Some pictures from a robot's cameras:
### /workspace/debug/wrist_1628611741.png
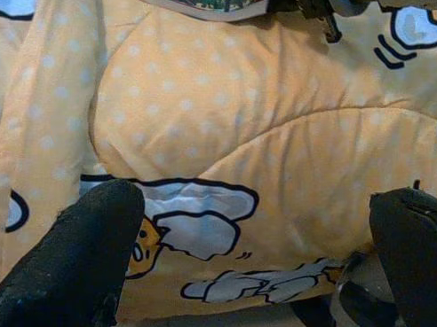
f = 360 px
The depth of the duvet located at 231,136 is 32.7 centimeters.
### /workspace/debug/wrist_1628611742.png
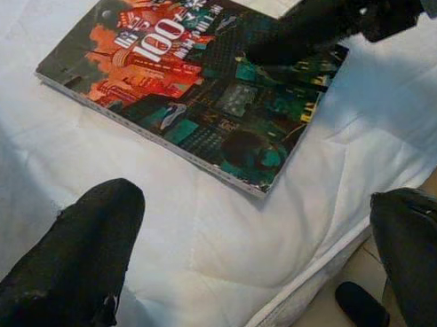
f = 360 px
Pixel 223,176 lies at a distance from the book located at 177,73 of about 8.9 centimeters.
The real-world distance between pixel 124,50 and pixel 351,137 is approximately 19.4 centimeters.
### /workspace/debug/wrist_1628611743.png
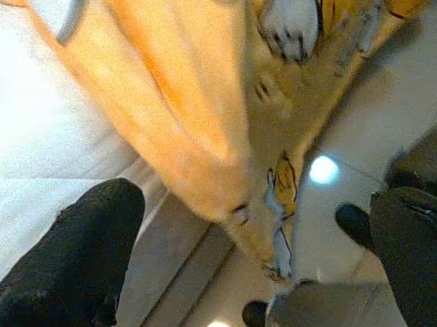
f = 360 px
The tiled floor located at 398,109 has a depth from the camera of 87.1 centimeters.
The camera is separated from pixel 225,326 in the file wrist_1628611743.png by 73.4 centimeters.
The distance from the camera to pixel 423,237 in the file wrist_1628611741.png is 7.7 centimeters.
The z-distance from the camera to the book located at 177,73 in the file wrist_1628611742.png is 28.2 centimeters.
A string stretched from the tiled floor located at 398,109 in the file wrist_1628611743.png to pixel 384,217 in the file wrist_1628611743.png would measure 88.0 centimeters.
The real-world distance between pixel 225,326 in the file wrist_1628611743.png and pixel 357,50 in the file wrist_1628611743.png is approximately 60.8 centimeters.
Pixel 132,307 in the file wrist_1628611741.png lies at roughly 54.3 centimeters from the camera.
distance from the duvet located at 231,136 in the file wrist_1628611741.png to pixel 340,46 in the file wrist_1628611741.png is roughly 14.1 centimeters
